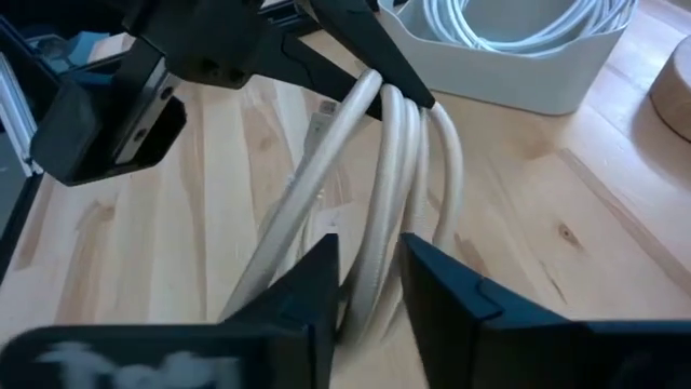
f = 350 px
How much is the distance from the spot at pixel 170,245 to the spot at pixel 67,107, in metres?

Around 0.205 m.

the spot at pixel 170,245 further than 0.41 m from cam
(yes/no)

No

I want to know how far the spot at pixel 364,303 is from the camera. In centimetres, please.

The spot at pixel 364,303 sits about 10.5 cm away.

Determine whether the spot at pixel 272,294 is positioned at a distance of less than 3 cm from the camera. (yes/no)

No

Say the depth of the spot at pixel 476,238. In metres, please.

Looks like 0.250 m.

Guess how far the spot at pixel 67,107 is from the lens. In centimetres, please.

Its depth is about 11.2 cm.

